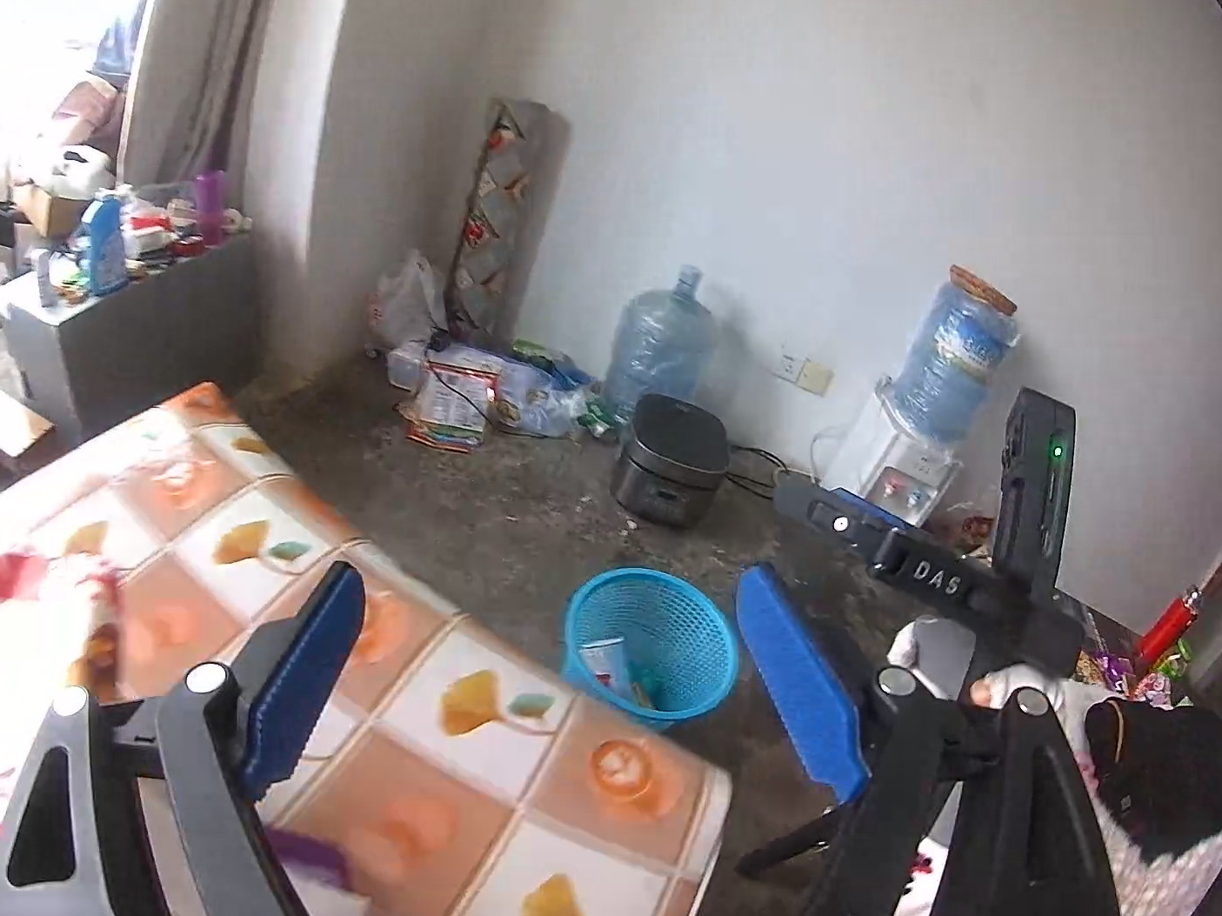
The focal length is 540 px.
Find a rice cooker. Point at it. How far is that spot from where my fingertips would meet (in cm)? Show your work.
Where the fingertips would meet: at (543, 572), depth ≈ 13.1 cm
Rice cooker: at (671, 469), depth ≈ 109.9 cm
Ahead = object depth - fingertip depth = 109.9 - 13.1 = 96.8 cm
Right of the fingertips ≈ 26.5 cm
Down from the fingertips ≈ 4.2 cm
Distance = sqrt(ahead^2 + right^2 + down^2) = sqrt(96.8^2 + 26.5^2 + 4.2^2) = 100.4 cm
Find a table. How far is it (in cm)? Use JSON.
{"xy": [458, 718], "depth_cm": 28.0}
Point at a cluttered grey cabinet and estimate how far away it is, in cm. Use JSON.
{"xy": [136, 317], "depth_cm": 80.6}
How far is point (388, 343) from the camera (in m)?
1.44
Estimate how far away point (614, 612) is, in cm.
79.3
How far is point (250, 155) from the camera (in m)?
1.09
